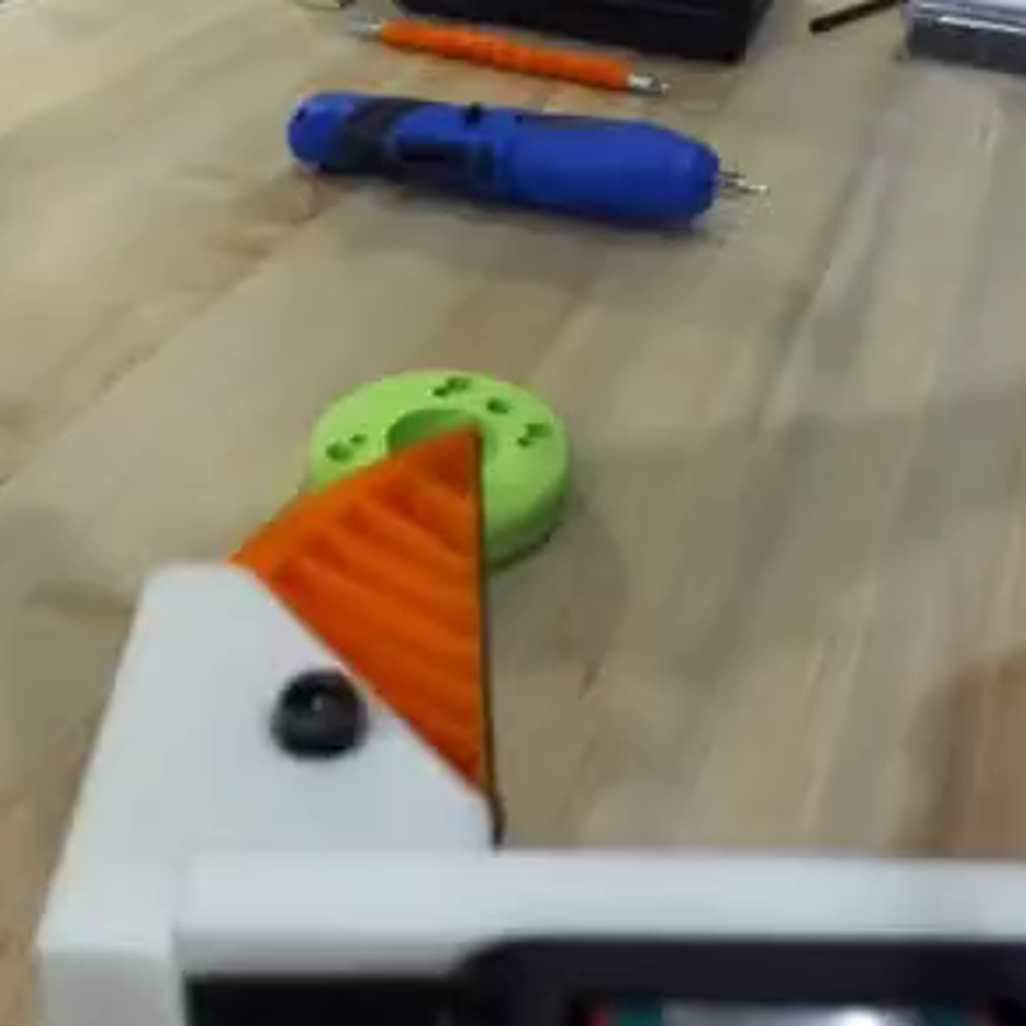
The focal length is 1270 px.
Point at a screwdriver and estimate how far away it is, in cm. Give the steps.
Pixel: (614, 169)
Opposite edges: (294, 117), (753, 192)
Size in pixels = sqrt((753 - 294)^2 + (192 - 117)^2) = 465 px
Physical size ≈ 23.1 cm
Depth = focal length * physical size / size in pixels = 1270 * 23.1 / 465 = 63.1 cm
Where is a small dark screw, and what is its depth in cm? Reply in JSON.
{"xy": [320, 723], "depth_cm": 12.9}
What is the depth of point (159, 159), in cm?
63.5
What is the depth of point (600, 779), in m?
0.35
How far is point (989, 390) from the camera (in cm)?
50.8
